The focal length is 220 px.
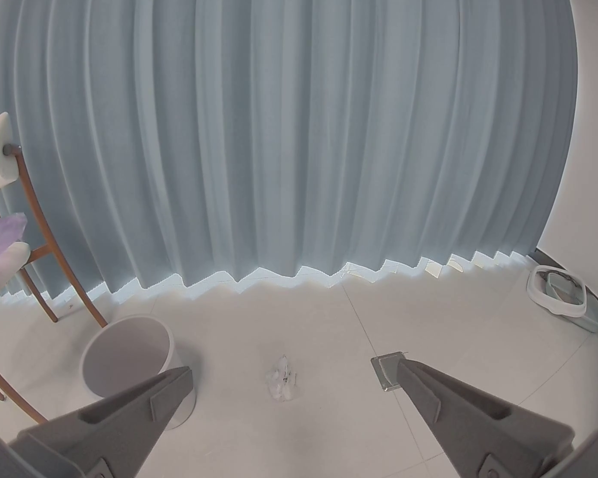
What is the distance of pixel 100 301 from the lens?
30.35 inches

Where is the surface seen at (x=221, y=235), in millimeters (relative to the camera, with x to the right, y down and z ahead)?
(-300, -18, 845)

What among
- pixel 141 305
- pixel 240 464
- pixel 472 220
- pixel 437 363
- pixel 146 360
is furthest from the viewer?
pixel 472 220

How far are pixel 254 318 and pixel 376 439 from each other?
54.3cm

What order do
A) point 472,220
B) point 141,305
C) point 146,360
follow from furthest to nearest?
point 472,220 > point 141,305 > point 146,360

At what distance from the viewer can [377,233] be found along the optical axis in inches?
35.80

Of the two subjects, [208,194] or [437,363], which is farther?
[208,194]

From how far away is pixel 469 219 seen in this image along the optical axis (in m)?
0.926

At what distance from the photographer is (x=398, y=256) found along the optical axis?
99.3 centimetres

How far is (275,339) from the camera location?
68.1cm

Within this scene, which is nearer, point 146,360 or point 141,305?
point 146,360

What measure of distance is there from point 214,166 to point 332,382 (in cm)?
77.2

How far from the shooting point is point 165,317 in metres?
0.737

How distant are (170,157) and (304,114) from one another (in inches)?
17.54

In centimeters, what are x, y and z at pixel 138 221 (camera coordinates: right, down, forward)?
(-59.8, -7.6, 72.7)

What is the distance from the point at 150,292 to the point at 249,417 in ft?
2.306

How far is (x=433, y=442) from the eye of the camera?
1.191 feet

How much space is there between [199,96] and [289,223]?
533 mm

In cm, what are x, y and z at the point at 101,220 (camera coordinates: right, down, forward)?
(-77.5, -9.3, 70.3)

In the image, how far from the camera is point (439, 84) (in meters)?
0.641

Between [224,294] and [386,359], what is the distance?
0.657 metres

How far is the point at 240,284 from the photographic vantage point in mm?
928

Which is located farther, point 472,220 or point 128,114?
point 472,220
